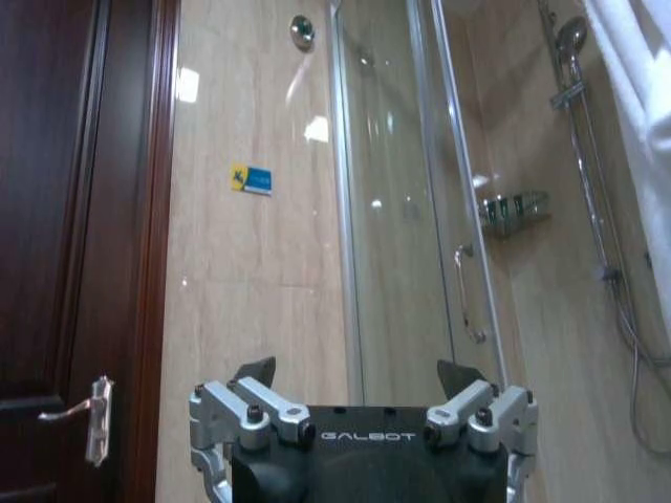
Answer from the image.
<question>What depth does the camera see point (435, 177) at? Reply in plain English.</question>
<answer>The z-distance from the camera to point (435, 177) is 803 mm.</answer>
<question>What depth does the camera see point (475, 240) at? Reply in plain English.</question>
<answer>The z-distance from the camera to point (475, 240) is 717 mm.</answer>
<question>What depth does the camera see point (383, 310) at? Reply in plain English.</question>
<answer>The z-distance from the camera to point (383, 310) is 952 mm.</answer>
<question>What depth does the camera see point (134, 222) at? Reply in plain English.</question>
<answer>The z-distance from the camera to point (134, 222) is 900 mm.</answer>
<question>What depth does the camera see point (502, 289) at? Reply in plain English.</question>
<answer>The z-distance from the camera to point (502, 289) is 1427 mm.</answer>
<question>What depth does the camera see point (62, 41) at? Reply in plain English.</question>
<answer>The z-distance from the camera to point (62, 41) is 923 mm.</answer>
